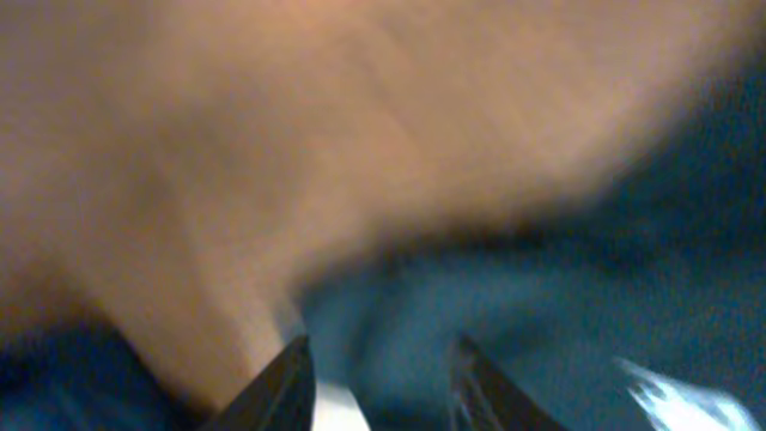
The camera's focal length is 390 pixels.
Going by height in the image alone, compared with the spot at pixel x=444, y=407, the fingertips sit higher.
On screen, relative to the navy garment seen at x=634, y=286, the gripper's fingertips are lower.
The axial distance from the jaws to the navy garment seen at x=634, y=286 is 5 centimeters.
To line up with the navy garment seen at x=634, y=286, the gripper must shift right.
